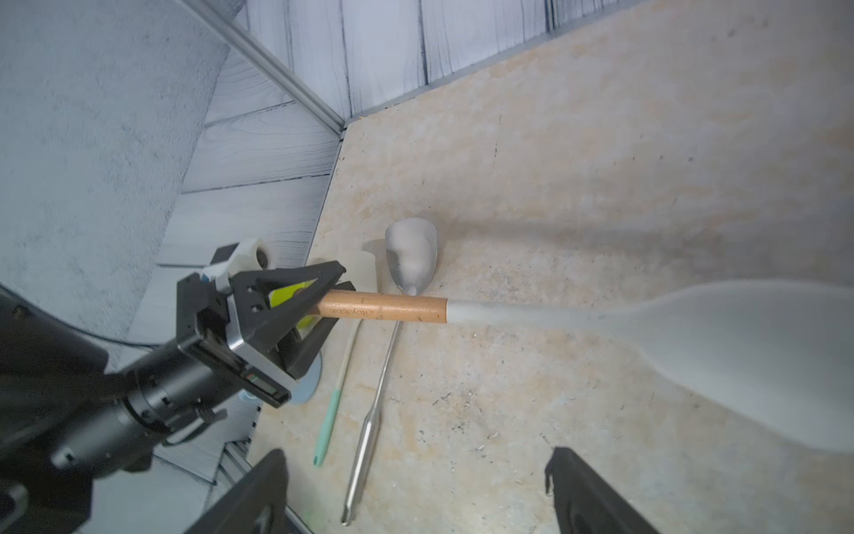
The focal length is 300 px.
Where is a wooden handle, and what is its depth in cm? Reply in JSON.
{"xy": [345, 305], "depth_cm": 21.7}
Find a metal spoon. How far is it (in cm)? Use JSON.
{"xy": [410, 236], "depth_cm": 42.8}
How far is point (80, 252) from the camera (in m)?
0.458
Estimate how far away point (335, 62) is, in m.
0.580
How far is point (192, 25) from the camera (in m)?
0.522
